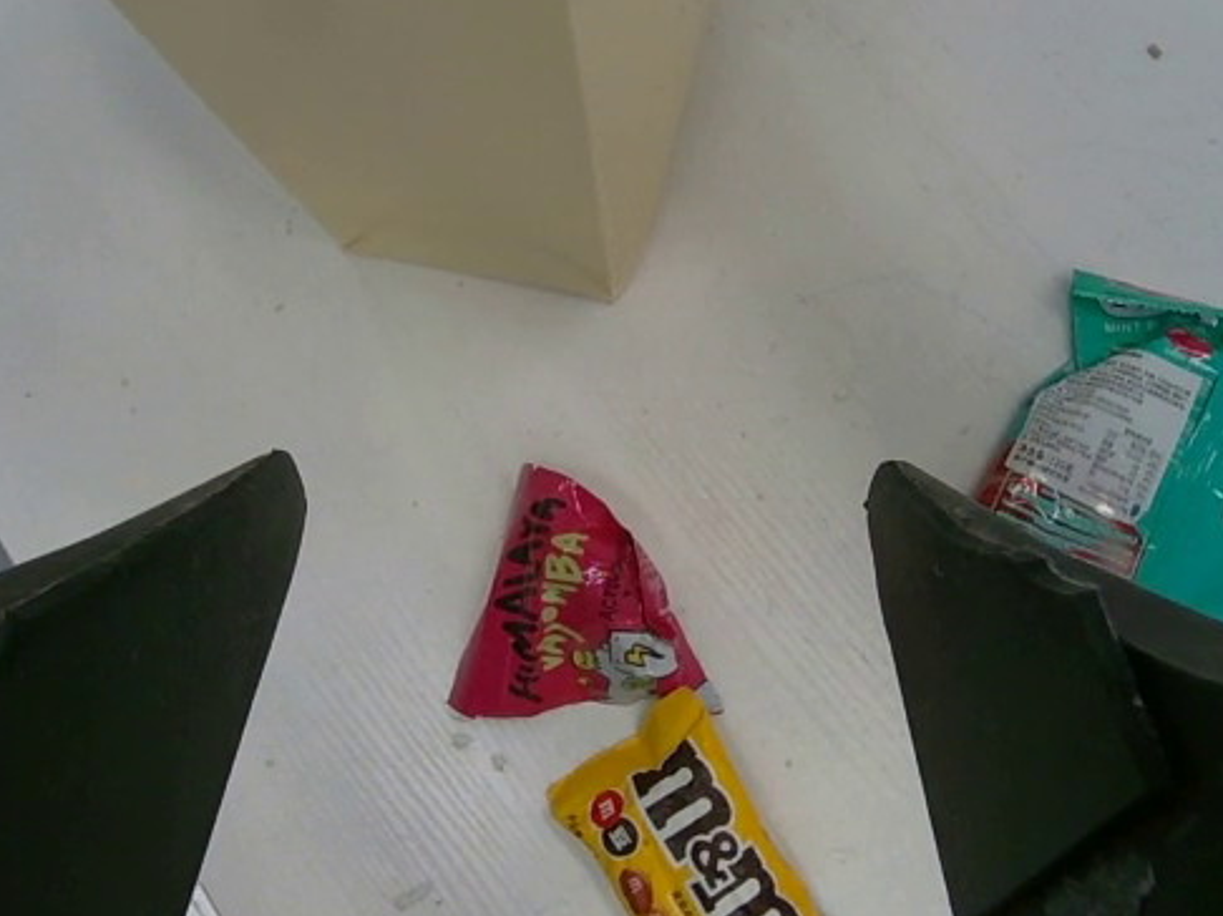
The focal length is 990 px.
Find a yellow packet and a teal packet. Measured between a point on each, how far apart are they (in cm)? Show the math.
Yellow packet: pixel (660, 809), depth ≈ 32.0 cm
Teal packet: pixel (1219, 456), depth ≈ 33.8 cm
Offset across the image ≈ 22.4 cm
Depth offset = 33.8 - 32.0 = 1.8 cm
Distance = sqrt(offset across the image^2 + depth offset^2) = sqrt(22.4^2 + 1.8^2) = 22.5 cm
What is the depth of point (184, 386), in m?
0.380
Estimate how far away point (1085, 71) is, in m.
0.400
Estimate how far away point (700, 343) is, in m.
0.378
